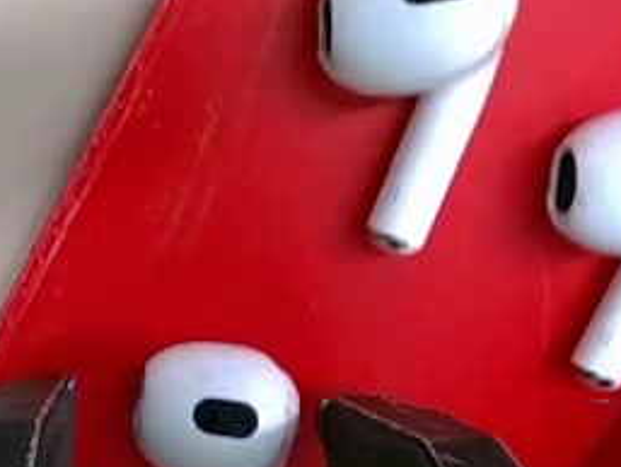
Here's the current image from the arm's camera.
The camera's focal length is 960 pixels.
Query: what's the real distance pixel (122, 252) to pixel (450, 398)
(A) 2 cm
(B) 4 cm
Result: B
Query: More than 20 cm between the camera and pixel (450, 398)?
(A) No
(B) Yes
Result: A
Query: What depth would a depth sensor at the camera report for the red tray at (194, 143)?
(A) 10 cm
(B) 16 cm
Result: A
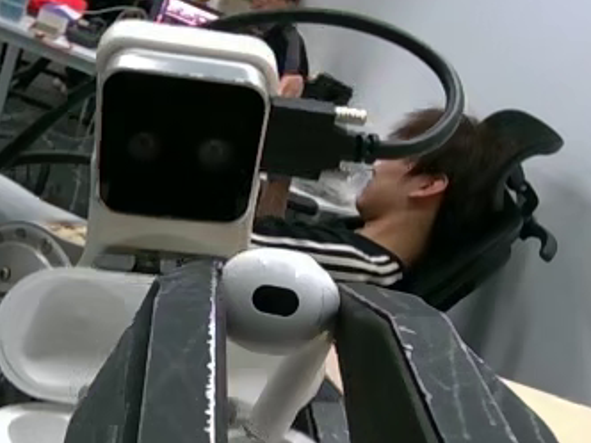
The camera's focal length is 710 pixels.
Query: what's the real distance the single earbud at (278, 305) to pixel (130, 48)
(A) 4 cm
(B) 20 cm
(C) 43 cm
(D) 9 cm
Result: D
Query: More than 5 cm between the camera and the single earbud at (278, 305)?
(A) Yes
(B) No
Result: A
Query: What depth would a depth sensor at the camera report for pixel (296, 314)?
(A) 2 cm
(B) 4 cm
(C) 6 cm
(D) 10 cm
Result: D
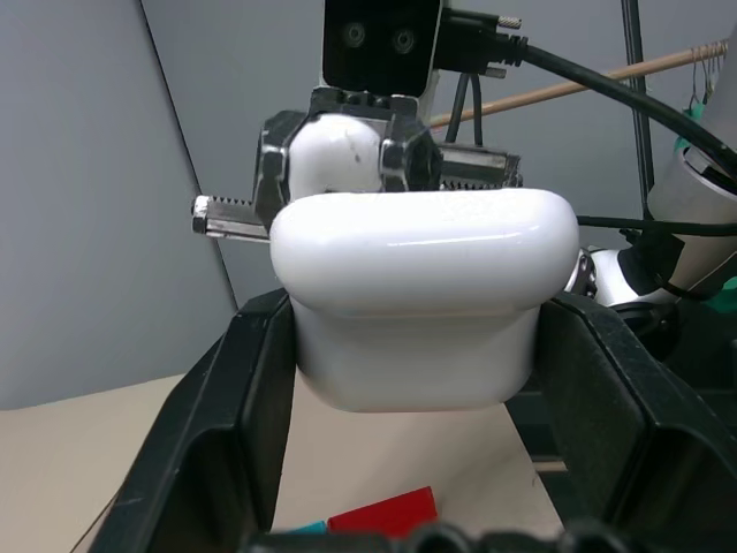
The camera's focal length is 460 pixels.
Query: what's the real distance pixel (245, 236) to pixel (453, 237)
(A) 8 cm
(B) 17 cm
Result: A
Query: More than 20 cm between the camera and pixel (358, 395)?
(A) No
(B) Yes
Result: A
Query: What depth would a depth sensor at the camera report for the white case at (419, 300)?
(A) 3 cm
(B) 7 cm
(C) 5 cm
Result: B
